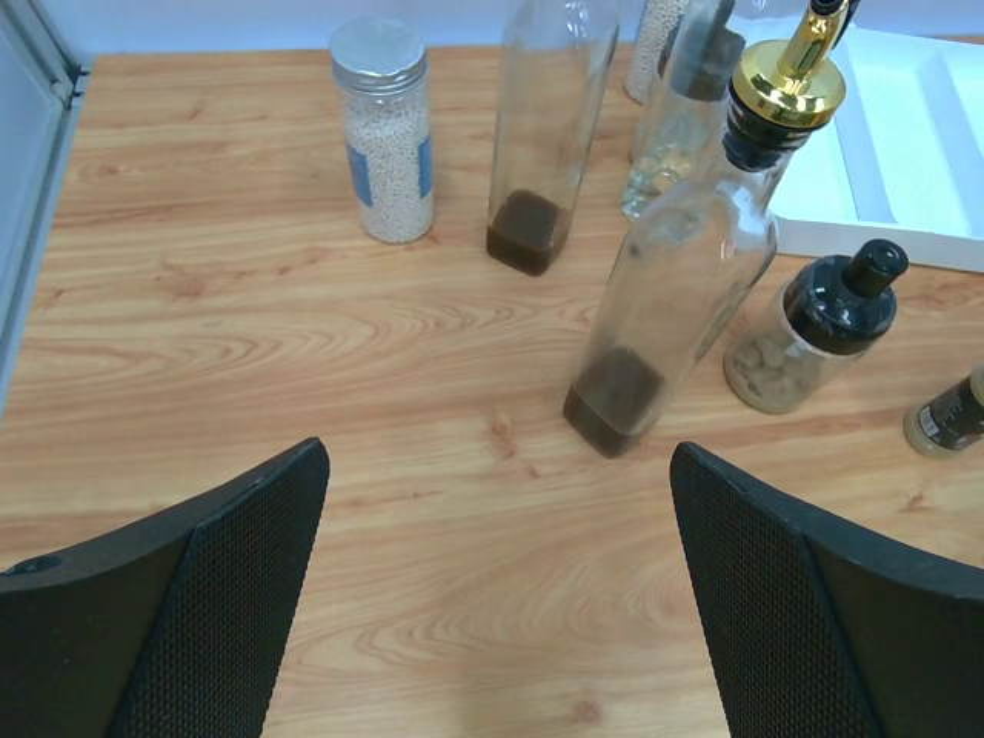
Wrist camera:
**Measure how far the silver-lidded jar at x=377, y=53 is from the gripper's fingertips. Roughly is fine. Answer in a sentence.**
That's about 12 inches.

